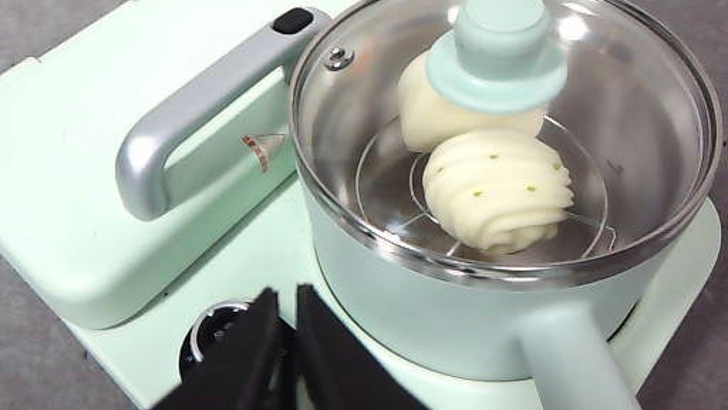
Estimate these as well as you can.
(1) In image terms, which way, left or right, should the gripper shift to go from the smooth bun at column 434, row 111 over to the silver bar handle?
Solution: Left
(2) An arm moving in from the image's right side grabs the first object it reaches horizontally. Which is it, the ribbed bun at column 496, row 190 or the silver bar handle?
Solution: The ribbed bun
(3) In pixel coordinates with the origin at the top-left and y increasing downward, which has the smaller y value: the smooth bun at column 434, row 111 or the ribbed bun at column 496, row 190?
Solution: The smooth bun
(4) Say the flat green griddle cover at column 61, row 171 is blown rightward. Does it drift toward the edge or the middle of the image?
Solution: The middle
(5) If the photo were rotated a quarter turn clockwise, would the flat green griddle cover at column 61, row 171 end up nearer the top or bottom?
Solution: Top
